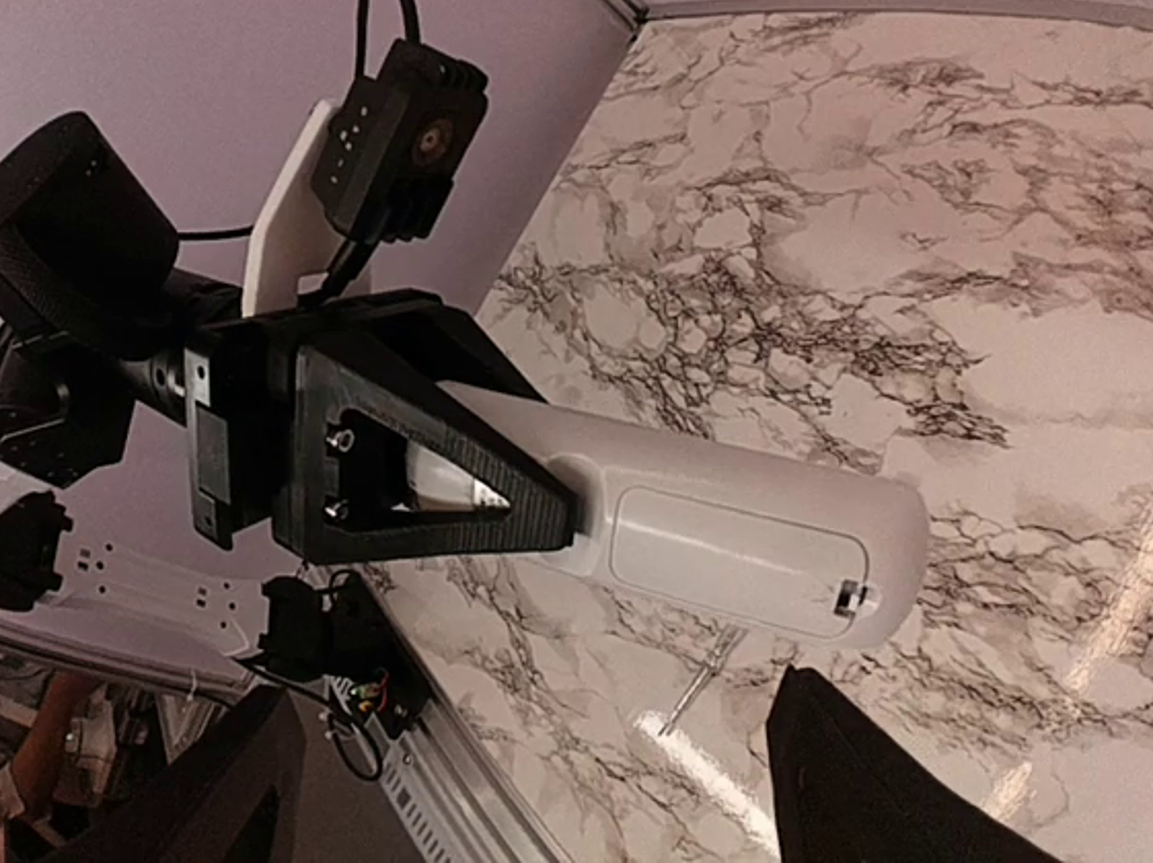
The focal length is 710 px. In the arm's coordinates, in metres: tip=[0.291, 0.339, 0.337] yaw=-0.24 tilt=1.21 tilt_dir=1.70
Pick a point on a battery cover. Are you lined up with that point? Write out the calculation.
Battery cover: pixel (734, 545)
Spot straight below the gripper: (963, 715)
Offset right in the image ≈ 0.003 m
Offset up in the image ≈ 0.042 m
Image right, in the arm's axes = (cos(yaw), sin(yaw)) = (cos(-0.24), sin(-0.24)) = (0.971, -0.238)
Image up, in the arm's axes = (-sin(yaw), cos(yaw)) = (0.238, 0.971)
Move = offset right × image right + offset up × image up = 0.003 × (0.971, -0.238) + 0.042 × (0.238, 0.971) = (0.013, 0.040) m
Target = tip + move = (0.291, 0.339) + (0.013, 0.040) = (0.304, 0.379) m
Distance to move = √(0.013² + 0.040²) = 0.042 m
Lined up (within 0.02 m)? 0.042 ≥ 0.02, so no
